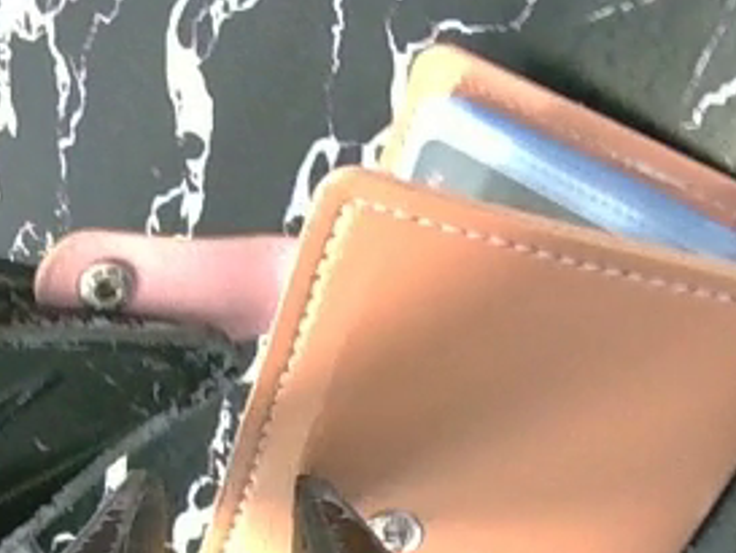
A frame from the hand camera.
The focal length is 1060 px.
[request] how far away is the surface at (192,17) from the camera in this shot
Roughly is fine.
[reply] Roughly 248 mm
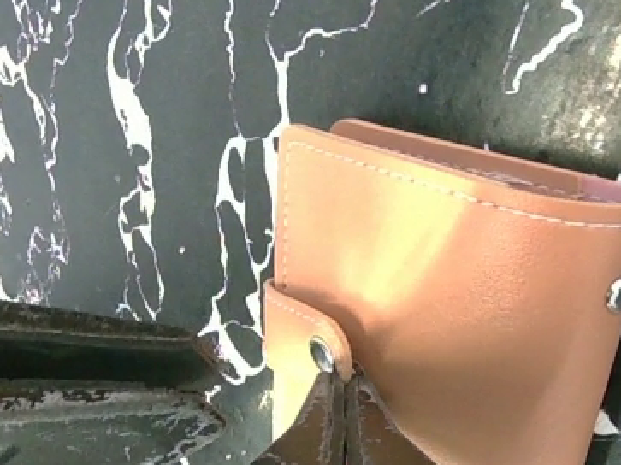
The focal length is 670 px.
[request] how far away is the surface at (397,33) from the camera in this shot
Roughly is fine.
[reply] Roughly 140 mm
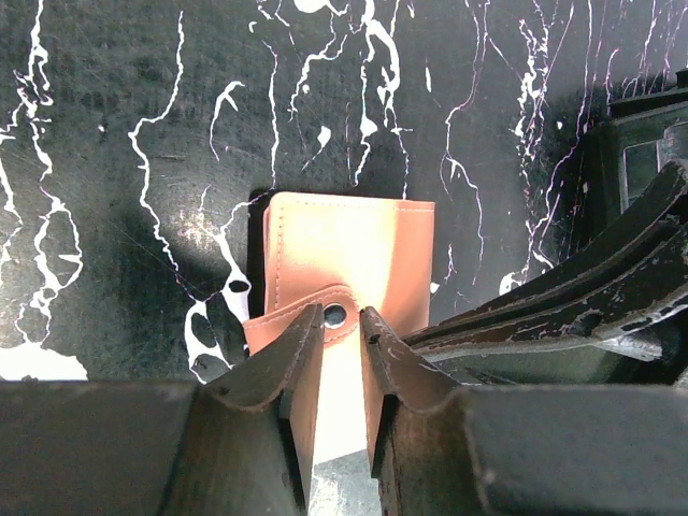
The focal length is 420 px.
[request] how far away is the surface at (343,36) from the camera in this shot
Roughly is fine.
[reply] Roughly 160 mm
